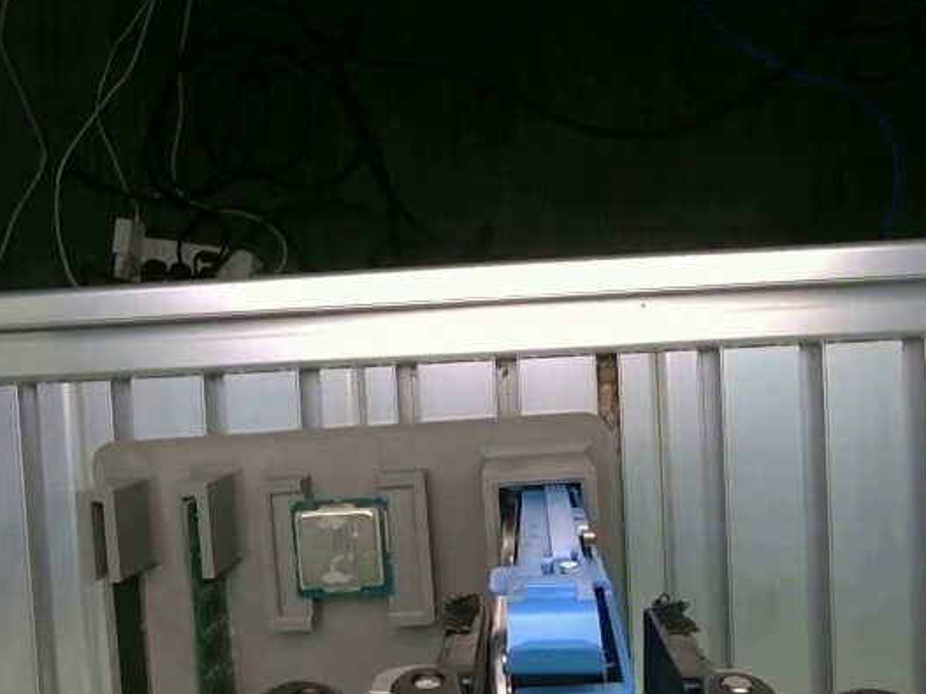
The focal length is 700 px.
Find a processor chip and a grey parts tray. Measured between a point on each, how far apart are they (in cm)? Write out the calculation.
Processor chip: pixel (341, 536), depth ~ 26.0 cm
Grey parts tray: pixel (215, 564), depth ~ 25.4 cm
Difference in the image plane ~ 4.6 cm
Depth difference = 26.0 - 25.4 = 0.6 cm
Straight-line distance = sqrt(difference in the image plane**2 + depth difference**2) = sqrt(4.6**2 + 0.6**2) = 4.6 cm
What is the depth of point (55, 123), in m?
1.138
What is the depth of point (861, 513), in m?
0.272
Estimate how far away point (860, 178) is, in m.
1.074
